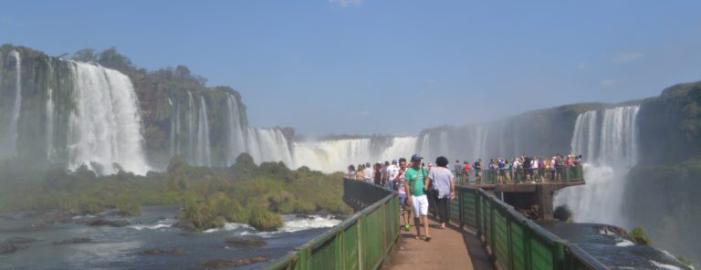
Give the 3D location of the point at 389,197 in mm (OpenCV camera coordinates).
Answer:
(680, 1096, 11727)

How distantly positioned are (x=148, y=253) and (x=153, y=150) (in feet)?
143

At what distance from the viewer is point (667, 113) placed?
54.5 meters

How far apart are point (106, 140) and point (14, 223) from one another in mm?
25270

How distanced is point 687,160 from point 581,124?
9577mm

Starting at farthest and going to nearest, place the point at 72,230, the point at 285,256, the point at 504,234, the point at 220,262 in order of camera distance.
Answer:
the point at 72,230 → the point at 220,262 → the point at 504,234 → the point at 285,256

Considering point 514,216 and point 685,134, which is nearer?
point 514,216

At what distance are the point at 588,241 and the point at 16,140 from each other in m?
39.9

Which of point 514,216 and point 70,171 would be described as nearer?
point 514,216

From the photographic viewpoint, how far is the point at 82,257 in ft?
70.9

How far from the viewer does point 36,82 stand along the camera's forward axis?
1933 inches

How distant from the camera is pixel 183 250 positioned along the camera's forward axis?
23062mm

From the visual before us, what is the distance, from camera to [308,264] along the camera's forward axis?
5145mm

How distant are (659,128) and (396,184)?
44289mm

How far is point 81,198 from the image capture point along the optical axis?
37.8m

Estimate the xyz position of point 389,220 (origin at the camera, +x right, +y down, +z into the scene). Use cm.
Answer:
(67, 146, 1148)

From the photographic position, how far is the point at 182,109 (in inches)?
2803

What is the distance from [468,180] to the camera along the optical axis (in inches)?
1288

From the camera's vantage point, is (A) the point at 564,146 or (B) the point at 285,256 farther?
(A) the point at 564,146

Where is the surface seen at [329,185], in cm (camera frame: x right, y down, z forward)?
(-145, 358, 4728)

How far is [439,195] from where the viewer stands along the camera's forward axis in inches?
522

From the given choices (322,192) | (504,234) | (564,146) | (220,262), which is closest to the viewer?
(504,234)

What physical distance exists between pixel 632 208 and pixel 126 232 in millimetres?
37058
